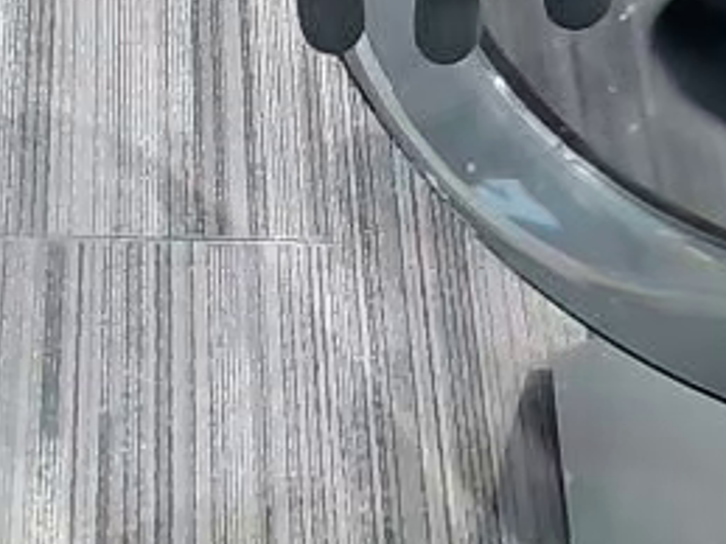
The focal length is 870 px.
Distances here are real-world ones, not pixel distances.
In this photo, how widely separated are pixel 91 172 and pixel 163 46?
10.6cm

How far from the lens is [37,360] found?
1.735 feet

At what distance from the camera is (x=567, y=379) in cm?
57.0

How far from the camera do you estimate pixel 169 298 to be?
558mm

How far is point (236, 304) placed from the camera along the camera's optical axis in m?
0.570

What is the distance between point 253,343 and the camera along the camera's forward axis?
0.566 m

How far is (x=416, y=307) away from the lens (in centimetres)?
60.5

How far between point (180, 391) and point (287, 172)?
162 mm

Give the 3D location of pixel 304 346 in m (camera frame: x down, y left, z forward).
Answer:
(0.047, 0.037, 0.575)

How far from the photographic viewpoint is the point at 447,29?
17.1 cm

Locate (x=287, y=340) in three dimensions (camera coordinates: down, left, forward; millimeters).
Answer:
(43, 48, 573)

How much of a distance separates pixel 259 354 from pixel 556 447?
0.213m

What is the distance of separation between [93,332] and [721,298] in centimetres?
37.8

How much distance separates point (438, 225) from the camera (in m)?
0.626

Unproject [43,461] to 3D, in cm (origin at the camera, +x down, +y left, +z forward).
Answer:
(10.5, 18.0, 51.8)

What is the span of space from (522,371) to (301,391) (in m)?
0.158

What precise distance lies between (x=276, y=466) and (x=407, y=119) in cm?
30.7

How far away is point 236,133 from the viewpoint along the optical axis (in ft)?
1.970
